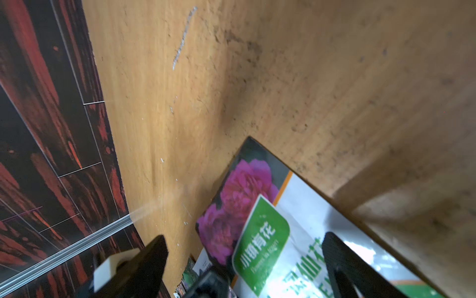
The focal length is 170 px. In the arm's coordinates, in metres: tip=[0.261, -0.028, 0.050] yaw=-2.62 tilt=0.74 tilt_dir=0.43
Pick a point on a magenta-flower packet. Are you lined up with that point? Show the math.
Magenta-flower packet: pixel (247, 196)
Going straight down, the gripper lands at: (278, 204)
Offset right in the image ~ -0.028 m
Offset up in the image ~ -0.006 m, ignoring height (the point only appears above the landing spot because of the viewpoint)
Image right, in the arm's axes = (cos(yaw), sin(yaw)) = (cos(-2.62), sin(-2.62)) = (-0.867, -0.498)
Image up, in the arm's axes = (-sin(yaw), cos(yaw)) = (0.498, -0.867)
Move = offset right * image right + offset up * image up = -0.028 * (-0.867, -0.498) + (-0.006) * (0.498, -0.867) = (0.021, 0.019) m
Target = tip + move = (0.261, -0.028) + (0.021, 0.019) = (0.282, -0.009) m
Length of the move = sqrt(0.021**2 + 0.019**2) = 0.028 m
Lined up (within 0.02 m)? 0.028 >= 0.02, so no
